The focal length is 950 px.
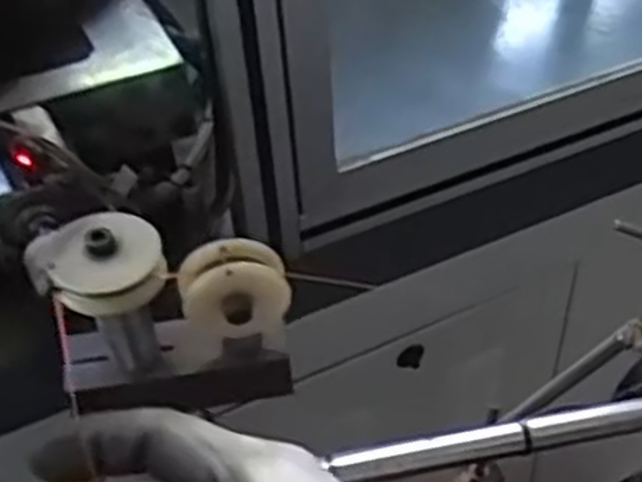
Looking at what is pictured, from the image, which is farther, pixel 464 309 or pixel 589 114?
pixel 464 309

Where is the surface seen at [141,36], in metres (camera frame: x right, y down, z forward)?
(-0.109, -0.125, 0.620)

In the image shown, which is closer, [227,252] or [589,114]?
[227,252]

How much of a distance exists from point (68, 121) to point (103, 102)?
0.076ft

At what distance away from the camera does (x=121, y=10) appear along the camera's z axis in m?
0.642

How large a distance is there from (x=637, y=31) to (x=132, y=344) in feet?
2.801

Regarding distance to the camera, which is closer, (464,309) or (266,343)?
(266,343)

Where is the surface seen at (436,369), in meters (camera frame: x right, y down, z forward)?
(0.115, 0.128, 0.926)

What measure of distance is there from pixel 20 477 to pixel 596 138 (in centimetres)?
55.2

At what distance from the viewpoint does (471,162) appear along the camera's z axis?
2.507 ft

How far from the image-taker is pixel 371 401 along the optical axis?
2.982 feet

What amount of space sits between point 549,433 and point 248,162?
0.901ft

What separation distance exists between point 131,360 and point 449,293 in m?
0.531

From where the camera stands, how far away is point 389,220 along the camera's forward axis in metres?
0.774

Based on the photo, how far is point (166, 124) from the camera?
0.614 metres

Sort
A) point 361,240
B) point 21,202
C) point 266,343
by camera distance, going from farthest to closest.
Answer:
point 361,240 → point 21,202 → point 266,343

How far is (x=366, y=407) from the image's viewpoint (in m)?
0.910

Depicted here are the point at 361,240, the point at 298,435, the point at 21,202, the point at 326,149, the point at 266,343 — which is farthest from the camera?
the point at 298,435

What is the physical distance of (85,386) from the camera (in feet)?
1.242

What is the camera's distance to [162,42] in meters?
0.613

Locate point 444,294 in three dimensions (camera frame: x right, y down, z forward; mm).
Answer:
(116, 50, 876)

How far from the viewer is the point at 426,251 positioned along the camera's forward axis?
82.5 cm
